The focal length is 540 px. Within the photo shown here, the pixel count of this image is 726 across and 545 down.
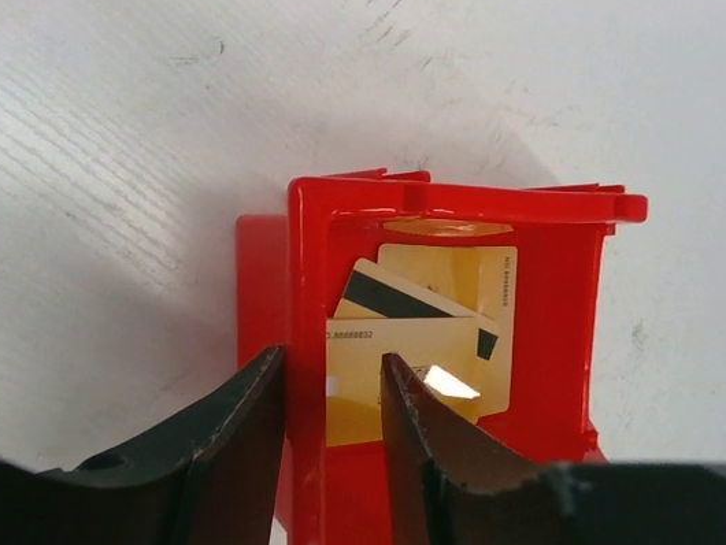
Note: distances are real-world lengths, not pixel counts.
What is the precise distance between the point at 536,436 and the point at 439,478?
0.21 metres

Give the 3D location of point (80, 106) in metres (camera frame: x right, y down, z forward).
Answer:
(-0.092, -0.054, 0.174)

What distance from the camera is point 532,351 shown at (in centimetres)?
26.5

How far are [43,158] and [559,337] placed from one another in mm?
223

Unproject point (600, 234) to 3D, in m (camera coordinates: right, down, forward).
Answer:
(0.105, -0.016, 0.241)

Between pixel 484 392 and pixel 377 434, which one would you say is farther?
pixel 484 392

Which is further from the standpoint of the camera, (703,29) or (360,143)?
(703,29)

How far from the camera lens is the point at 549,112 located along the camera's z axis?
0.921ft

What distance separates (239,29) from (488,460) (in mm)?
180

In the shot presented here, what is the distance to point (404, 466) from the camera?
7.3cm

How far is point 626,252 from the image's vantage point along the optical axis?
0.32 metres

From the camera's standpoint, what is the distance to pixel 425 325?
0.790 ft

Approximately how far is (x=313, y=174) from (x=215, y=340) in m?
0.07

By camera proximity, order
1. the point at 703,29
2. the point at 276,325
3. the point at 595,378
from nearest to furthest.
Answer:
1. the point at 276,325
2. the point at 595,378
3. the point at 703,29

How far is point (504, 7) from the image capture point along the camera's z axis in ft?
0.85

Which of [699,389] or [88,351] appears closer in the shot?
[88,351]

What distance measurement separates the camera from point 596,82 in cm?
29.7

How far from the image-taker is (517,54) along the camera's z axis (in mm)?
267

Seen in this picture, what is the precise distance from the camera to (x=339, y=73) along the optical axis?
0.22m

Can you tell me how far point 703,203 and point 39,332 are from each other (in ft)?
1.26

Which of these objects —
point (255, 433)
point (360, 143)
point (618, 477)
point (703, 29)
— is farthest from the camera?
point (703, 29)

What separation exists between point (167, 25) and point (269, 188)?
65mm

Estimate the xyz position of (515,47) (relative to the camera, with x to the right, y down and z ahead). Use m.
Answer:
(0.074, -0.108, 0.266)
